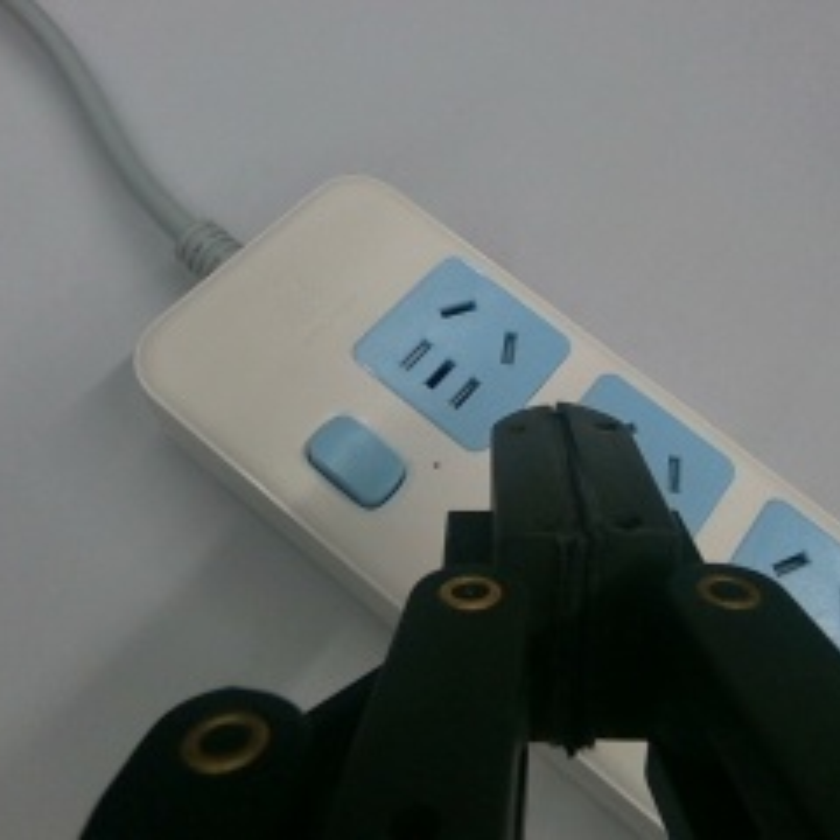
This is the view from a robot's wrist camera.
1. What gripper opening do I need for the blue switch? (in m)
0.012
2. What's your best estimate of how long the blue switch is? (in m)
0.019
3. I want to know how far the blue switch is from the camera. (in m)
0.143
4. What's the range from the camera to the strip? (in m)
0.154
